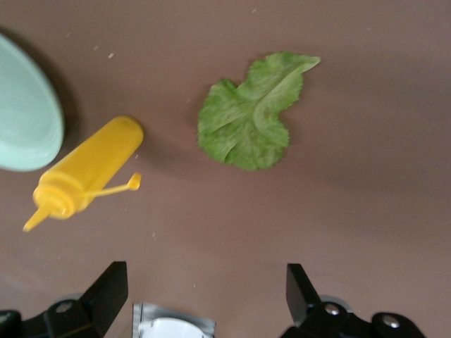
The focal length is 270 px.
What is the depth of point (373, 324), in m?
0.10
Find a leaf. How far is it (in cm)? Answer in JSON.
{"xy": [242, 132], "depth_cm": 33.6}
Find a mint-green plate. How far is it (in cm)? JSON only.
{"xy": [32, 124], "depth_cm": 37.5}
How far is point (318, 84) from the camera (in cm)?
30.1
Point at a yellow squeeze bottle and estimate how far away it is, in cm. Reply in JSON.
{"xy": [69, 186], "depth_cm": 24.5}
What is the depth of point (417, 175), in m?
0.35
